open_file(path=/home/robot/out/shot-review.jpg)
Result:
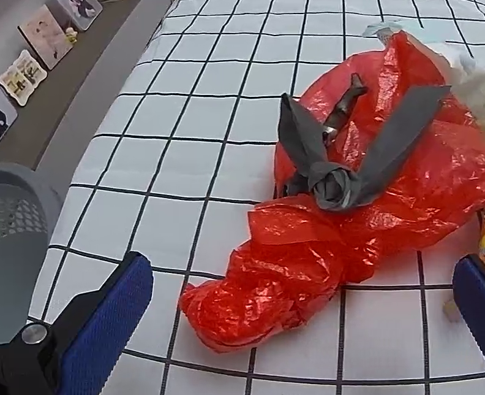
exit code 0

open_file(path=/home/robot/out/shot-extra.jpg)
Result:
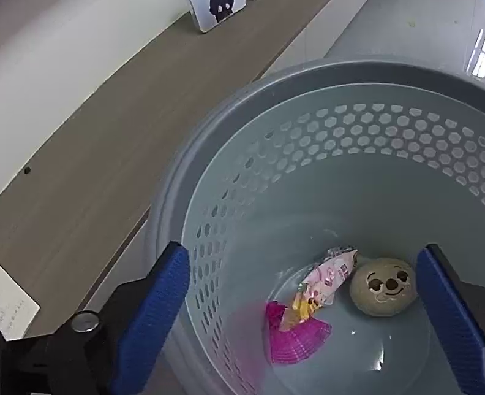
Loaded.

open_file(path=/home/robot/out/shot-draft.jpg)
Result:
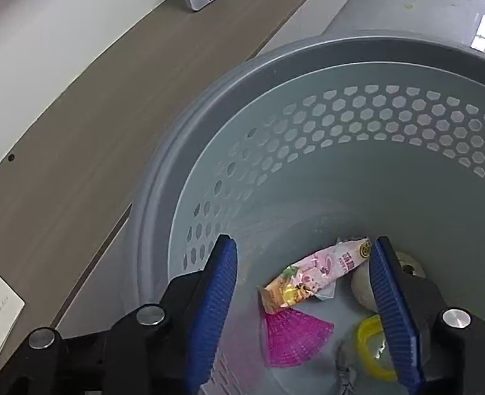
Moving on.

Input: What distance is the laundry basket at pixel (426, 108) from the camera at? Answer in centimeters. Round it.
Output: Around 23 centimetres.
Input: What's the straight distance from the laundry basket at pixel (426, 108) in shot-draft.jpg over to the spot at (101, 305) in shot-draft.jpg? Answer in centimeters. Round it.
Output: Around 53 centimetres.
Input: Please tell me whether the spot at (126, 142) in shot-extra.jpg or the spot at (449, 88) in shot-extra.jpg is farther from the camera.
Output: The spot at (126, 142) in shot-extra.jpg.
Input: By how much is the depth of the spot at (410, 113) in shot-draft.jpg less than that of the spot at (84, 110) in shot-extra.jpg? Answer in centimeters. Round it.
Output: 49 centimetres.
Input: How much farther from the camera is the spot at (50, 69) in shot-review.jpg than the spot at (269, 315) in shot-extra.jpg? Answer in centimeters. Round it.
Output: 70 centimetres.
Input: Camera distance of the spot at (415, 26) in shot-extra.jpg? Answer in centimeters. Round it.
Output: Around 140 centimetres.
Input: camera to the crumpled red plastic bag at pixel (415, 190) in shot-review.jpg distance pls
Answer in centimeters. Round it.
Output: Around 15 centimetres.
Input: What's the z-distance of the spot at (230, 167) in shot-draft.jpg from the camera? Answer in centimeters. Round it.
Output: Around 22 centimetres.
